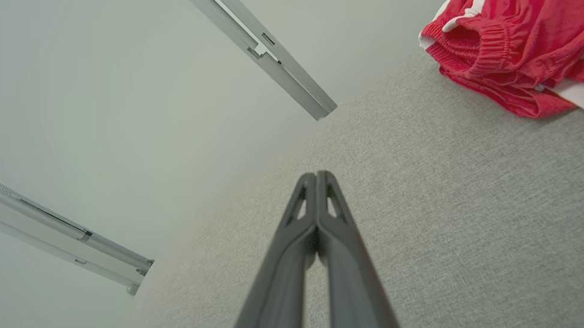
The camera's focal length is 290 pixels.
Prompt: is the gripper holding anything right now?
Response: No, its fingers look closed with nothing between them.

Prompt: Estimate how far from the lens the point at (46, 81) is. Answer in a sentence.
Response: I'd estimate 32 inches.

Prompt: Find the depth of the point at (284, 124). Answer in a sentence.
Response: It's about 33 inches away.

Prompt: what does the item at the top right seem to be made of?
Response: It looks like soft fabric, mostly red with some white.

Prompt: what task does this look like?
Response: Probably handling or folding clothing.

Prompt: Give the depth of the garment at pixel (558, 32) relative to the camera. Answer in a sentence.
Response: I'd estimate 7 inches.

